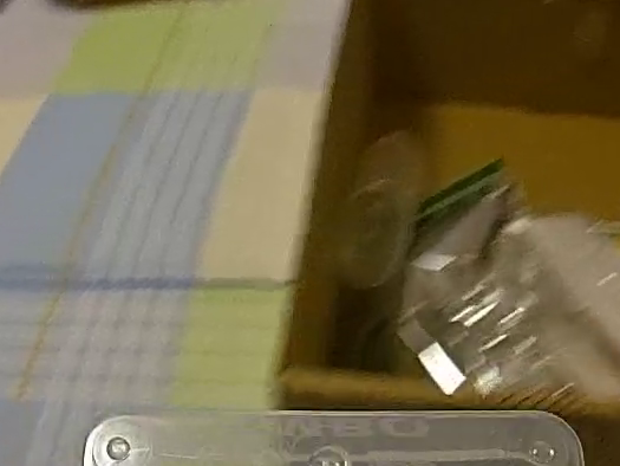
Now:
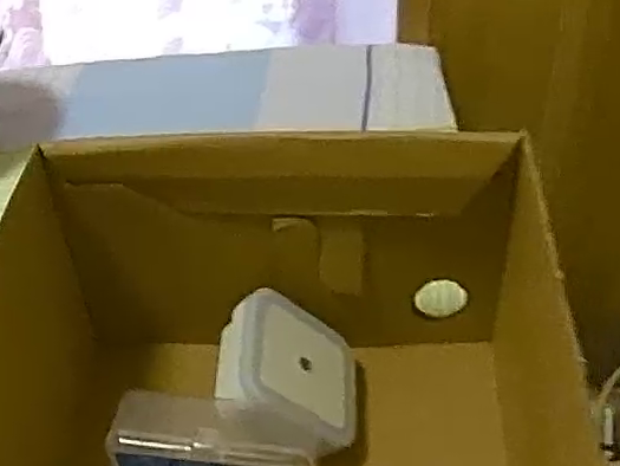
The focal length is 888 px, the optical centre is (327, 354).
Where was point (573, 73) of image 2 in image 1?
out of view
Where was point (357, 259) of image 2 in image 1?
[602, 32]
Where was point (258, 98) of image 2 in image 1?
out of view
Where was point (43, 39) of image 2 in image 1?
out of view
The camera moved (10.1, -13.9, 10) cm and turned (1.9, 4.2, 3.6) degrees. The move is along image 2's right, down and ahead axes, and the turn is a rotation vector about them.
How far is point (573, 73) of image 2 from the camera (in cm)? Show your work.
Match in image 1: out of view, so can't triangulate
Estimated depth ≈ 67.3 cm
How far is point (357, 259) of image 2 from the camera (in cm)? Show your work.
Match in image 1: (602, 32)
Lens distortion: too large to triangulate
Estimated depth ≈ 39.6 cm
